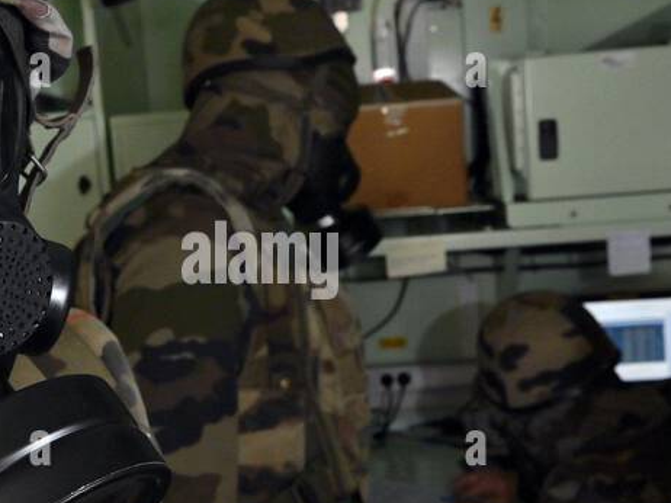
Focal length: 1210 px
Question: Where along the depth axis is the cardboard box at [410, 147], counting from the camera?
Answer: 1.762 metres

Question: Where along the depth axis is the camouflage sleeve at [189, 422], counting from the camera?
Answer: 1.081 metres

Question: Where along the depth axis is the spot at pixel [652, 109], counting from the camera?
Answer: 1.689 metres

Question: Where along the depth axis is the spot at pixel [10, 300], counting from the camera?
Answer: 0.522 metres

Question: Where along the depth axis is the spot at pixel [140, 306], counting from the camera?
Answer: 1.110 metres

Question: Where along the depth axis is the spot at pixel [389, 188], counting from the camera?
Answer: 1.766 metres

